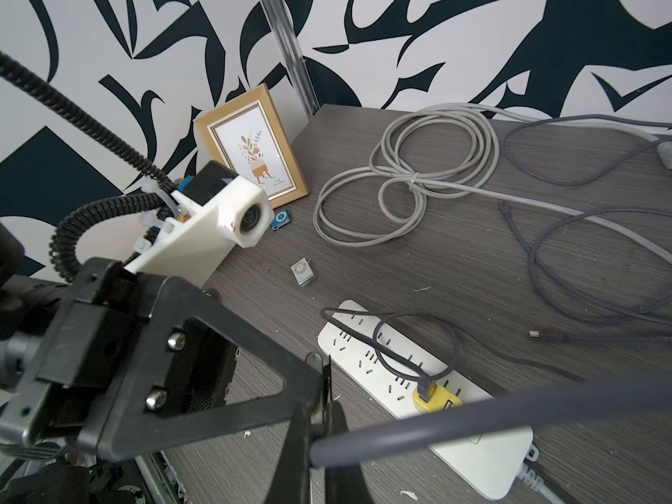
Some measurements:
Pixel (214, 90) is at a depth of 56.8 centimetres.
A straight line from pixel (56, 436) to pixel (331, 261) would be 38.3 centimetres long.
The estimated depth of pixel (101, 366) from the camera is 10.1 centimetres.
